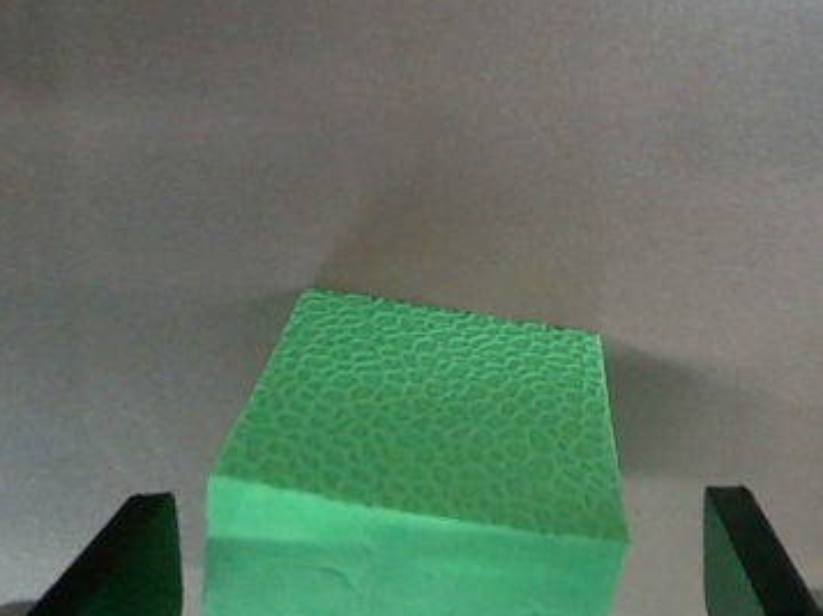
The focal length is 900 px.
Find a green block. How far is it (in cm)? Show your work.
Pixel: (420, 536)
Edges: (208, 507), (624, 530)
Size in pixels = √((624 − 208)² + (530 − 507)²) = 417 px
Actual size ≈ 5.8 cm
Depth = focal length × actual size ÷ size in pixels = 900 × 5.8 ÷ 417 = 12.5 cm
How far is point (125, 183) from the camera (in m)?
0.171
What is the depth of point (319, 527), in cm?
12.4
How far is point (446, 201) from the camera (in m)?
0.171
